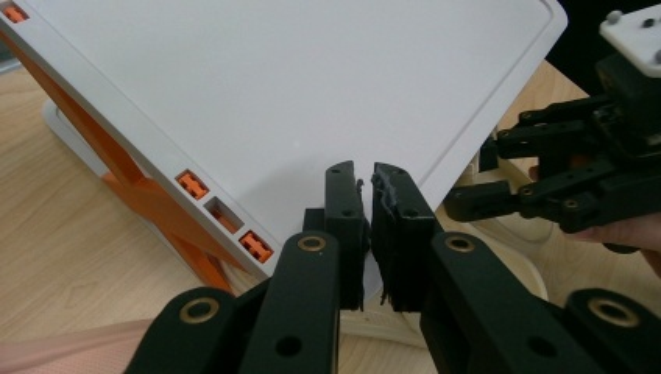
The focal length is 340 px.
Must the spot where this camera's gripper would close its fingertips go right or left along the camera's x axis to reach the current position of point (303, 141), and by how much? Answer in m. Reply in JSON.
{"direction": "left", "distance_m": 0.020}

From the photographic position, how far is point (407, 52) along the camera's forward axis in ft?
0.502

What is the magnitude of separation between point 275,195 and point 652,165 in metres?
0.197

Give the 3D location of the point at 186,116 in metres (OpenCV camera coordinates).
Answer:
(-0.048, -0.023, 0.111)

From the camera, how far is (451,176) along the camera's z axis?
128 mm

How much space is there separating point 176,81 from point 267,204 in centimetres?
5.4

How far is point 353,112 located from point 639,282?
16.33 inches

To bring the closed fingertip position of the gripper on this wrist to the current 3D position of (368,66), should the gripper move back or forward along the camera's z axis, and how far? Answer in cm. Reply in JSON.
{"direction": "forward", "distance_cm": 3.1}

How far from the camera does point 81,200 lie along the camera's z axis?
0.250m

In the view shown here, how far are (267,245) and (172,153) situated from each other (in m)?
0.040

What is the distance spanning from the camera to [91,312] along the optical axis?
0.222m

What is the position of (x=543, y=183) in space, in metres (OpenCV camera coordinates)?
(0.120, -0.002, 0.191)

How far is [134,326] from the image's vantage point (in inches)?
8.19

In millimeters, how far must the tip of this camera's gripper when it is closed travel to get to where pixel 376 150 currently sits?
23

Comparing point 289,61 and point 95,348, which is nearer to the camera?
point 289,61

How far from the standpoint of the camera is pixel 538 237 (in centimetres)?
34.7

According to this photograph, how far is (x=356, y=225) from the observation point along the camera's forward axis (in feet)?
0.253

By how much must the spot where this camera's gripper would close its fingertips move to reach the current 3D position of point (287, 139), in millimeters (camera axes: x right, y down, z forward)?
(-25, -19, 7)

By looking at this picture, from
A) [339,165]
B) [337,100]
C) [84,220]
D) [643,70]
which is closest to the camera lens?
[339,165]

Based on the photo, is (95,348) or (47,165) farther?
(47,165)

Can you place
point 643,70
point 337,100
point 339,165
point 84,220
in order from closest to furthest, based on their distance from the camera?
point 339,165 < point 337,100 < point 643,70 < point 84,220

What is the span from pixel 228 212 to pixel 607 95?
246mm

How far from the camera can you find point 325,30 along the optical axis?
0.144 meters

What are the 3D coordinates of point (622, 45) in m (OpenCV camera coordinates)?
(0.150, -0.073, 0.173)

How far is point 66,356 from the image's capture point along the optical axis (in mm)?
187

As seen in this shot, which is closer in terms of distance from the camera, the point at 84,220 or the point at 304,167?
the point at 304,167

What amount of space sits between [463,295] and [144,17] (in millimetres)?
137
